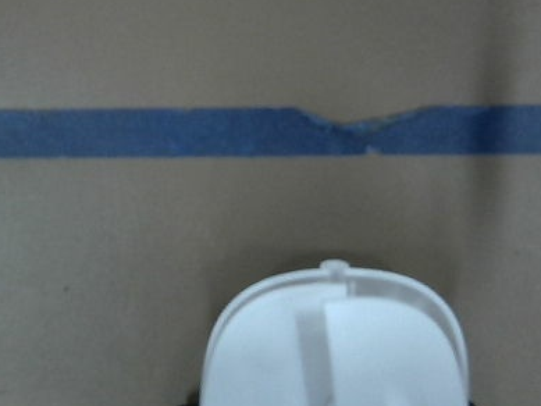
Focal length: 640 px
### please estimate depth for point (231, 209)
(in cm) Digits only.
13.4

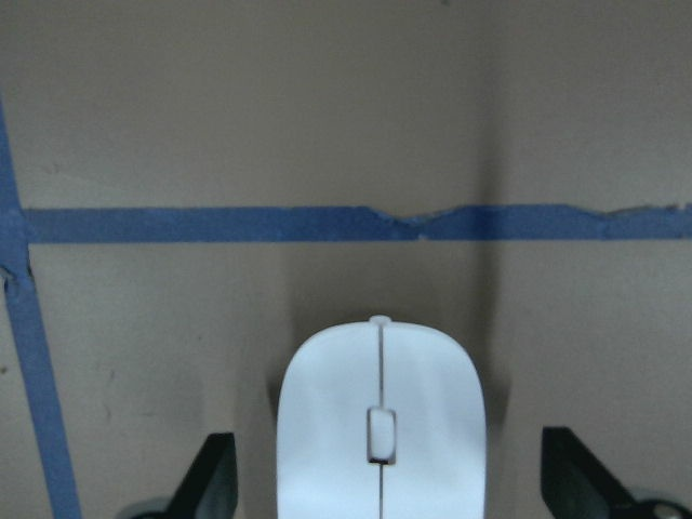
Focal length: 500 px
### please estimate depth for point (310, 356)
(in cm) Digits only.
13.4

